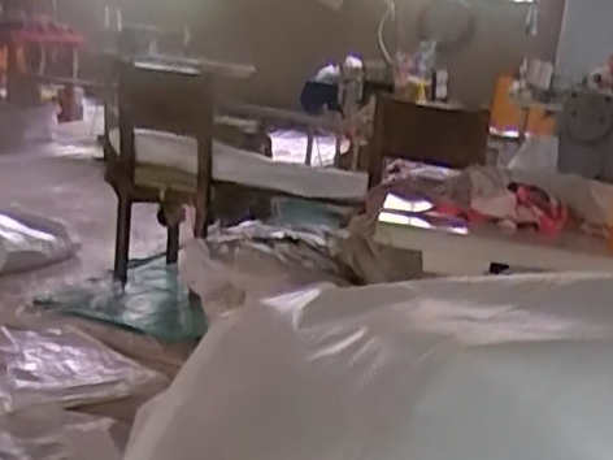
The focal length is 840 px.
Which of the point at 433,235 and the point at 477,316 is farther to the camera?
the point at 433,235

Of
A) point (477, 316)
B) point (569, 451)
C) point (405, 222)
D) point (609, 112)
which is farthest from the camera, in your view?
point (609, 112)

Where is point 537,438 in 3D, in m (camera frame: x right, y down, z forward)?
(0.100, 0.090, 0.362)

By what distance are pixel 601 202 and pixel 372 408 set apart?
54.11 inches

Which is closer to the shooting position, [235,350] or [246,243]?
[235,350]

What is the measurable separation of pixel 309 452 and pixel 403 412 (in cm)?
5.8

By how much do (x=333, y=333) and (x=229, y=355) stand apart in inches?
4.12

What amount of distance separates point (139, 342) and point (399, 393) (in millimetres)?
2237

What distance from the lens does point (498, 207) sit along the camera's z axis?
1471 mm

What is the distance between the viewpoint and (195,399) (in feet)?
1.868

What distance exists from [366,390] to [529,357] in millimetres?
82

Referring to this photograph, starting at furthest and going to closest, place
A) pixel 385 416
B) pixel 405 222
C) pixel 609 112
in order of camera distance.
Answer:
pixel 609 112 > pixel 405 222 > pixel 385 416

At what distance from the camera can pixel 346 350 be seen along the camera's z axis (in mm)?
465

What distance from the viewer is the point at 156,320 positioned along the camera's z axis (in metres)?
2.803

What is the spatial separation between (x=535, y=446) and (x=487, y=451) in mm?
21

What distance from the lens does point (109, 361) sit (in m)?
2.366

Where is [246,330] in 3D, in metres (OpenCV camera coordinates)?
(-0.042, 0.070, 0.577)

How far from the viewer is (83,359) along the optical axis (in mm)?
2389

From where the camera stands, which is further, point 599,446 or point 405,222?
point 405,222

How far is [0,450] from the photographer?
1.834 metres

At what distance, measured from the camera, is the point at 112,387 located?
87.21 inches

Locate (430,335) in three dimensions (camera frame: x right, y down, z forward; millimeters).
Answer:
(66, 56, 444)

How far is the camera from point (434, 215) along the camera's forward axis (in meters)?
1.461
